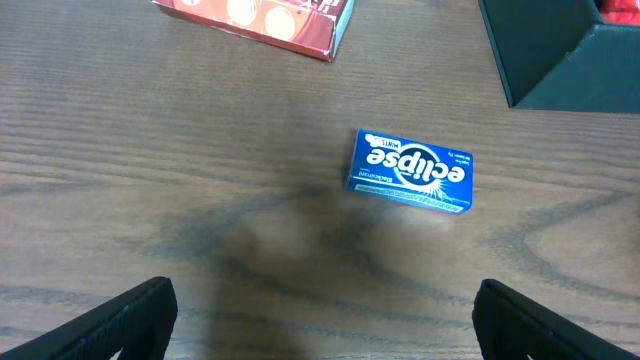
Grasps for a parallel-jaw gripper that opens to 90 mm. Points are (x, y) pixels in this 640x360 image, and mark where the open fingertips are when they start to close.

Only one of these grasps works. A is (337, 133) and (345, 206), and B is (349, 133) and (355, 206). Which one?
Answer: B

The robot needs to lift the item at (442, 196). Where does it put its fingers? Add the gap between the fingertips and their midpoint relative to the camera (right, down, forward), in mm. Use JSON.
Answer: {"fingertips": [[385, 220], [400, 134]], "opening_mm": 65, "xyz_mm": [47, -4, 216]}

